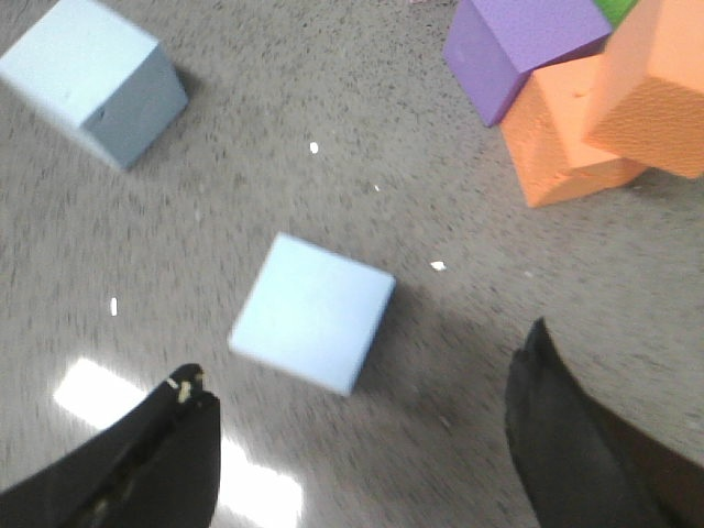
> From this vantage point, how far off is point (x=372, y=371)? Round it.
0.30 m.
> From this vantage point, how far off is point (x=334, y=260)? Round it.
0.25 m.
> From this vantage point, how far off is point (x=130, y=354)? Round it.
0.30 m.
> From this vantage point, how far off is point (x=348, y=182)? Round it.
0.33 m.
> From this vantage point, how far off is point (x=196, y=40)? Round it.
0.35 m.
